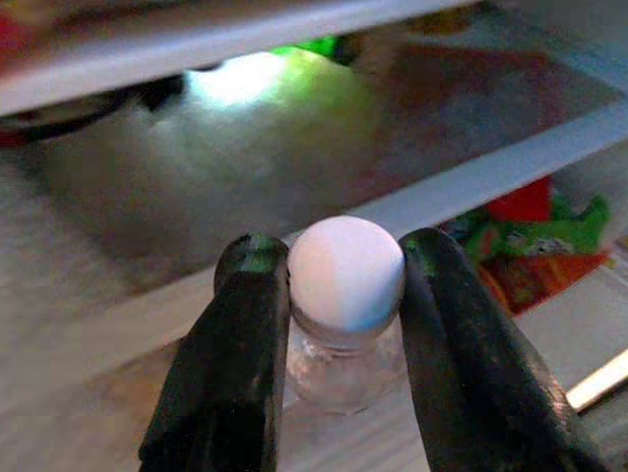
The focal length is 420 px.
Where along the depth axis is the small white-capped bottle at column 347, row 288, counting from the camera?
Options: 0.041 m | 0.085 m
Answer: 0.085 m
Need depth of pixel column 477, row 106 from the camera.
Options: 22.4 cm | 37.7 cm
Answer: 37.7 cm
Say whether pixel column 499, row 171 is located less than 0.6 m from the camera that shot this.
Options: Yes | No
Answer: Yes
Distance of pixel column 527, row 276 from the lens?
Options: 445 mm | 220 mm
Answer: 445 mm
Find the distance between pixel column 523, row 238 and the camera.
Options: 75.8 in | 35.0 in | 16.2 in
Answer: 16.2 in
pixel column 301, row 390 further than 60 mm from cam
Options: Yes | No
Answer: Yes
